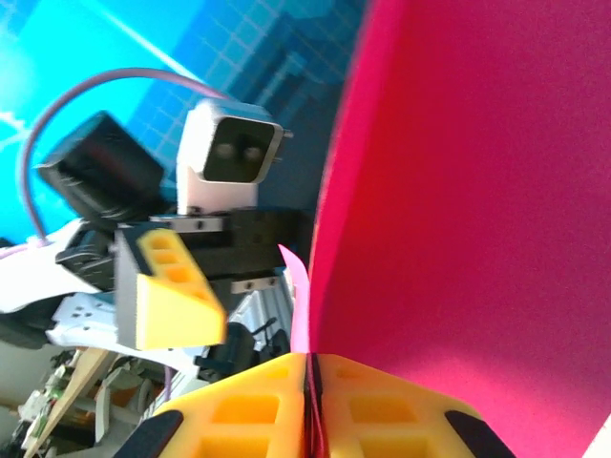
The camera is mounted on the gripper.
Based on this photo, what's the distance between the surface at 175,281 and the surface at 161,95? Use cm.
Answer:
Approximately 59 centimetres
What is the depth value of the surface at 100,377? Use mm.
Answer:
Approximately 2270 millimetres
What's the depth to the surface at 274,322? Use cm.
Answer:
Approximately 71 centimetres
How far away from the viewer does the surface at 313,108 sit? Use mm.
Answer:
Approximately 745 millimetres
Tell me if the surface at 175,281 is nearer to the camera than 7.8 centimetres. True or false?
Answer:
False
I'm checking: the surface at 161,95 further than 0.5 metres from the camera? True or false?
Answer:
True
